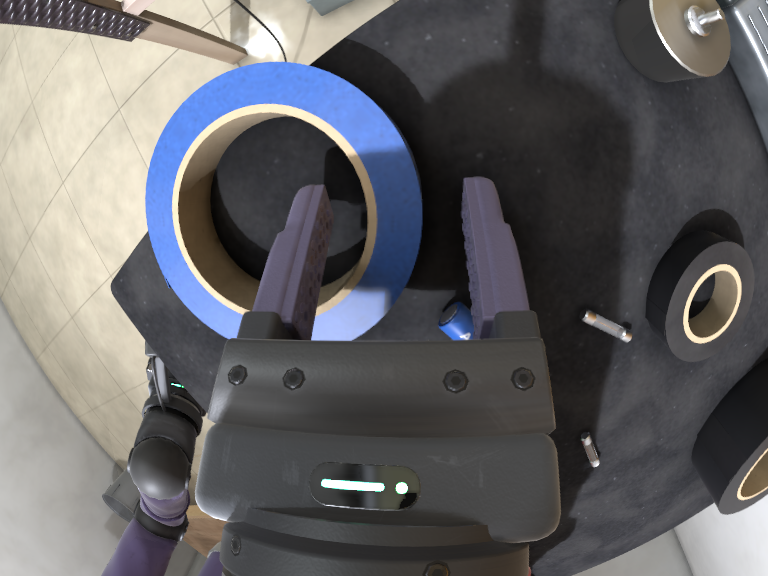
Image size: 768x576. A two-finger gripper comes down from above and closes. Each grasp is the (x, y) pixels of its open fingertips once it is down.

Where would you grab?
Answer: [[654, 361], [733, 219]]

